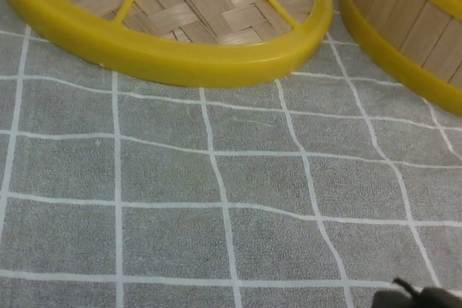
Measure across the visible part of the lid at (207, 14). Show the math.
True size ~ 19.5 cm
Edge pixels: (18, 14), (332, 14)
Size in the image = 332 - 18 = 314 px
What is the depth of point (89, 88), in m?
0.301
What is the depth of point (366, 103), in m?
0.344
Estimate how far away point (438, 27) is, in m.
0.342
